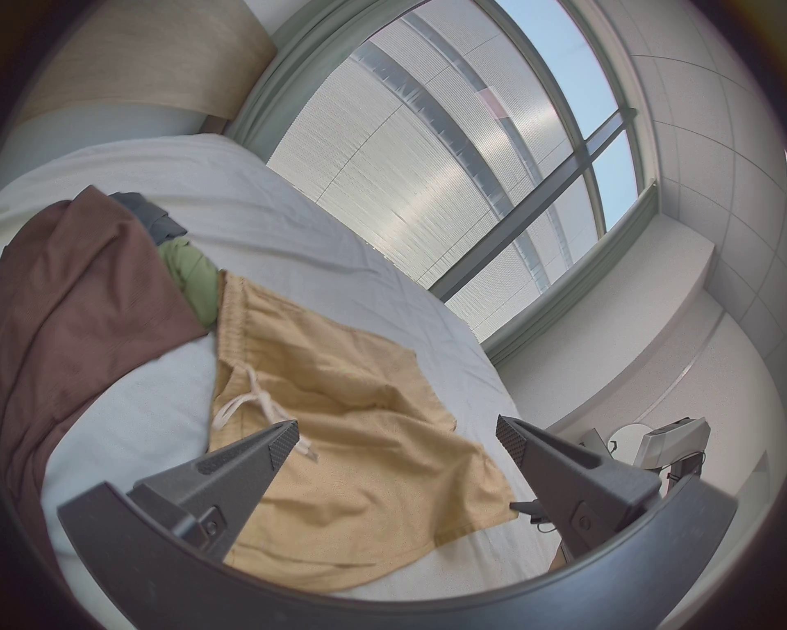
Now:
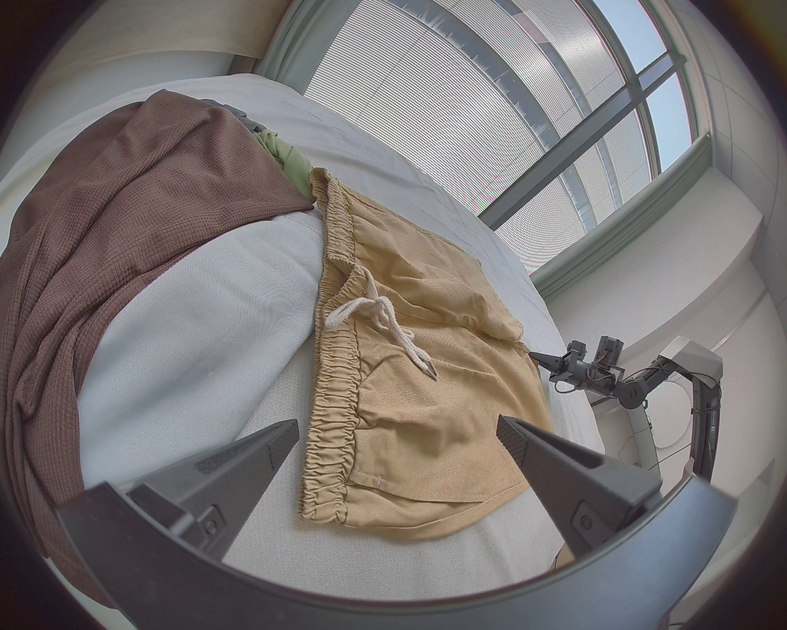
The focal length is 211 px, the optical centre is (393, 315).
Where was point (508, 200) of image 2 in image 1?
[459, 271]
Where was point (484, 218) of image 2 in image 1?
[437, 288]
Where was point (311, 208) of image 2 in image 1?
[203, 335]
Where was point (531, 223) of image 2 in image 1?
[483, 291]
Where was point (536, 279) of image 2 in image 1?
[488, 346]
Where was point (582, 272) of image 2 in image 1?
[535, 333]
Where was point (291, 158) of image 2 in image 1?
[195, 273]
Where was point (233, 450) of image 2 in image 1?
on the gripper
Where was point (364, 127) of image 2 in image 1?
[323, 198]
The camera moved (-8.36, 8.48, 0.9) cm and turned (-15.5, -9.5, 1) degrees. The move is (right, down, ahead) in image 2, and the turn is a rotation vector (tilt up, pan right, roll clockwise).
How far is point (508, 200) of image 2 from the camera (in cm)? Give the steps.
Same point in image 1: (459, 271)
Lens distortion: too large to triangulate
Estimated depth ≈ 119.6 cm
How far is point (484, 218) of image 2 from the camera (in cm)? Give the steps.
Same point in image 1: (437, 288)
Lens distortion: too large to triangulate
Estimated depth ≈ 132.1 cm
